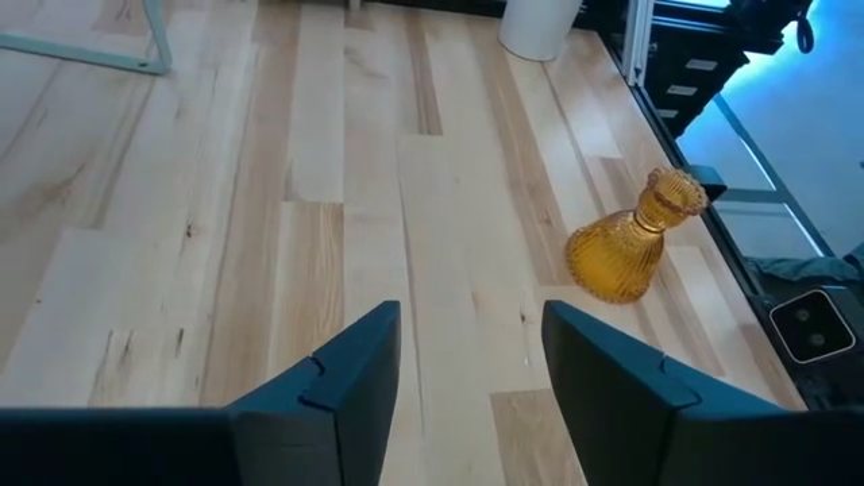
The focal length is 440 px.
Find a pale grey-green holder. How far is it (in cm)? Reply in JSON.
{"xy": [151, 66], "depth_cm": 38.5}
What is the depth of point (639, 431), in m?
0.066
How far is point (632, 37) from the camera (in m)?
0.514
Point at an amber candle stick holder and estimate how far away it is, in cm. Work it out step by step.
Location: (613, 255)
Edges: (588, 291), (675, 169)
Apparent span = sqrt((675 - 588)^2 + (291 - 169)^2) = 150 px
Real span: about 10.4 cm
Distance from the camera = focal length * real span / apparent span = 440 * 10.4 / 150 = 30.5 cm
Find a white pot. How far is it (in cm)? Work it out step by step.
Location: (537, 19)
Edges: (500, 30), (569, 30)
Apparent span = 569 - 500 = 69 px
Real span: about 7.7 cm
Distance from the camera = focal length * real span / apparent span = 440 * 7.7 / 69 = 49.1 cm
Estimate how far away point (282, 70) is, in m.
0.418
